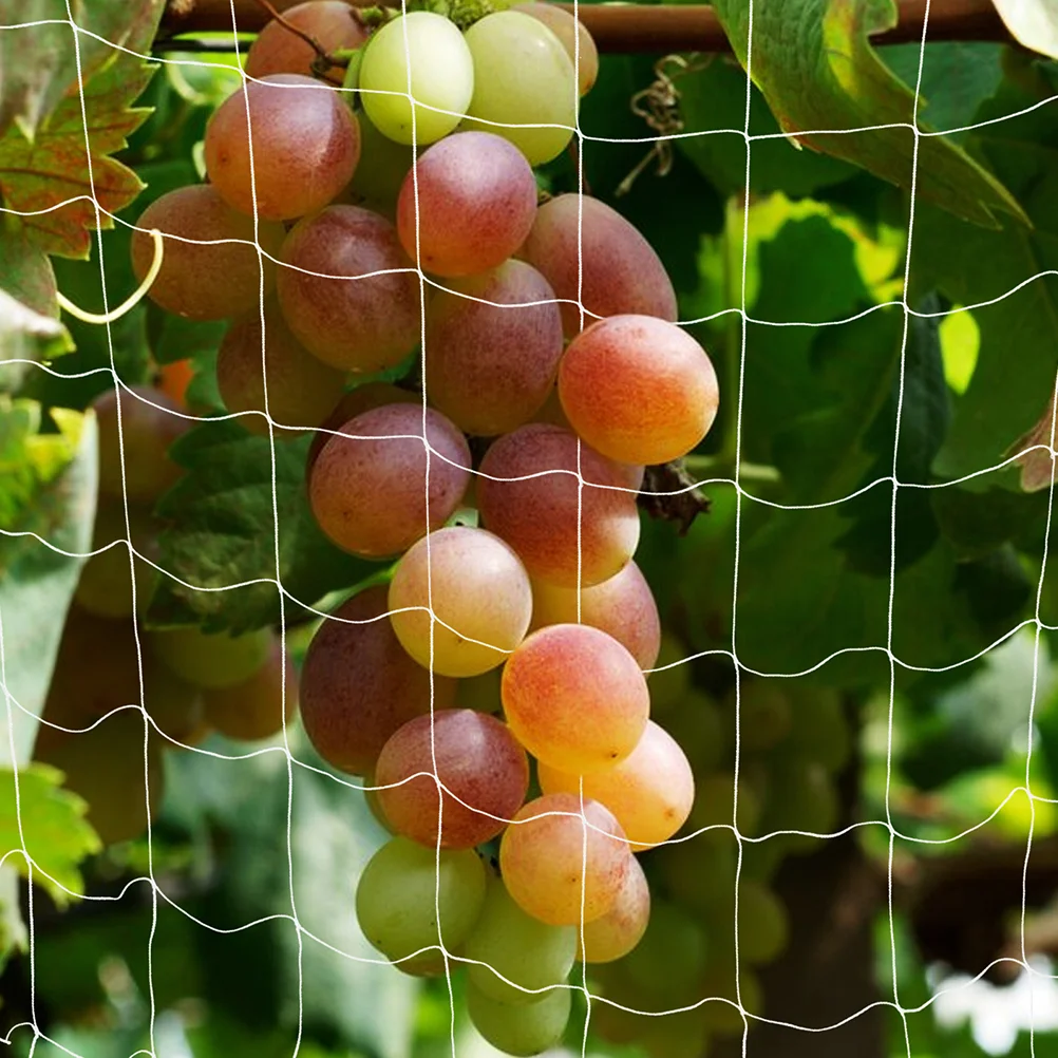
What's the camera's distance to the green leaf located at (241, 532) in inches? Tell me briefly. 18.6 inches from the camera.
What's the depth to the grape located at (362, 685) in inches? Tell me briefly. The depth is 15.2 inches.
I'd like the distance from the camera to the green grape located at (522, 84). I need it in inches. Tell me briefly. Somewhere near 15.2 inches.
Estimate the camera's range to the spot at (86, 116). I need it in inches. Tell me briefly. Roughly 15.5 inches from the viewpoint.
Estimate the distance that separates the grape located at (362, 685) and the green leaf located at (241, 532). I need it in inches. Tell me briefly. Best guess: 3.6 inches.
